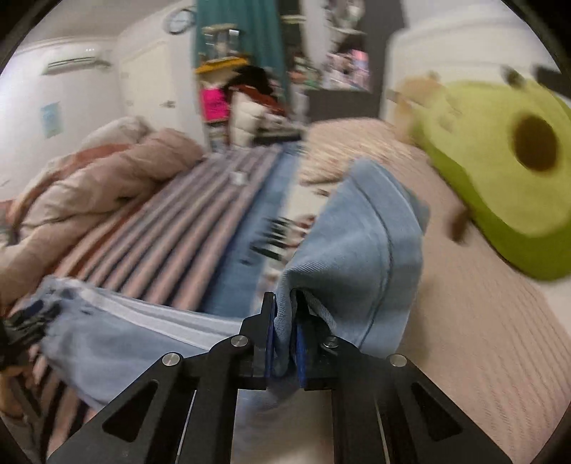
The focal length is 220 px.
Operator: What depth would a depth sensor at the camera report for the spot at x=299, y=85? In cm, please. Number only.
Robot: 207.7
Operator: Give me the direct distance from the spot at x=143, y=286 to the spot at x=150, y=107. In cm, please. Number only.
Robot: 319.8
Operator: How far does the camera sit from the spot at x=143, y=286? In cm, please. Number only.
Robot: 34.1
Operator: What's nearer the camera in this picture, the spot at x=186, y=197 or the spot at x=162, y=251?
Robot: spot at x=162, y=251
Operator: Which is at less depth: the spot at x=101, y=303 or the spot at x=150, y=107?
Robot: spot at x=101, y=303
